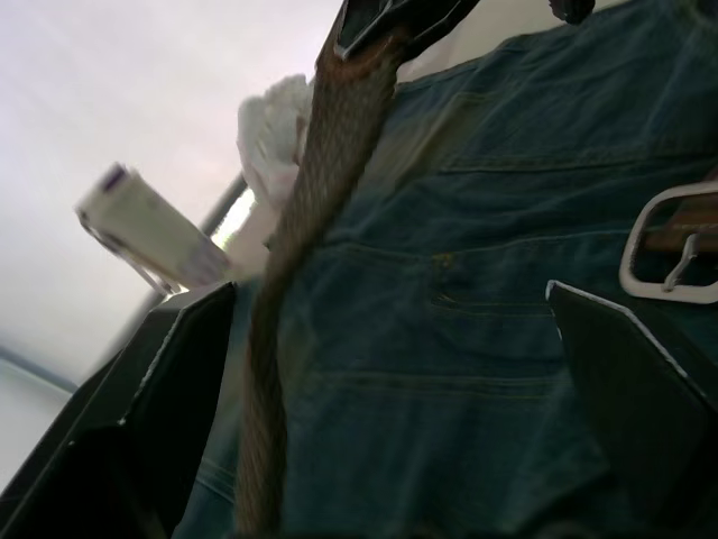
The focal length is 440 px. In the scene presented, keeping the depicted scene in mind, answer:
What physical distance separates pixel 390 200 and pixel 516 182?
111 millimetres

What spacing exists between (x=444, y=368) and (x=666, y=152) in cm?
14.5

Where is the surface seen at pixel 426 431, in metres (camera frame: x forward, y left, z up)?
(0.199, -0.030, -0.073)

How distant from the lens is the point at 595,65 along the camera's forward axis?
30.1 cm

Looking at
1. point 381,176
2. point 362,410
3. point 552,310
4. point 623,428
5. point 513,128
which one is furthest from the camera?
point 381,176

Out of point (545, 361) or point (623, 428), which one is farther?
point (545, 361)

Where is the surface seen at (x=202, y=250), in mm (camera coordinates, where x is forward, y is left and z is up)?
(550, 196, 24)

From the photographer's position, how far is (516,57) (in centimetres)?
39.5

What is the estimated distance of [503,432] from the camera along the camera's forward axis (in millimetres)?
170

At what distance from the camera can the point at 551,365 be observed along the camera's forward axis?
17.7cm

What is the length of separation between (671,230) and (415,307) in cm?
13.5

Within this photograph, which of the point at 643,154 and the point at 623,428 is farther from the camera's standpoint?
the point at 643,154

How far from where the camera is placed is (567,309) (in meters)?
0.097

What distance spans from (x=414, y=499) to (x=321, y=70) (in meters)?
0.168

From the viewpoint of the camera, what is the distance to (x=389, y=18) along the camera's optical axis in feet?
0.456

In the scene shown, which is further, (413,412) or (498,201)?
(498,201)

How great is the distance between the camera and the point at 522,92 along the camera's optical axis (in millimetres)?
346

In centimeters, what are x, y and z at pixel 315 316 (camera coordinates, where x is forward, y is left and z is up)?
(33.2, 3.3, -3.4)

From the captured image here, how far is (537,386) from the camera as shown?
0.173 metres

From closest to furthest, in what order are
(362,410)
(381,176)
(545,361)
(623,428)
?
(623,428) < (545,361) < (362,410) < (381,176)

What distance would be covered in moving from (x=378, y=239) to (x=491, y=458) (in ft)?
0.642

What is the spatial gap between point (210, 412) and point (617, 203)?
7.83 inches

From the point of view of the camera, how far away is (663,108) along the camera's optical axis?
0.223m
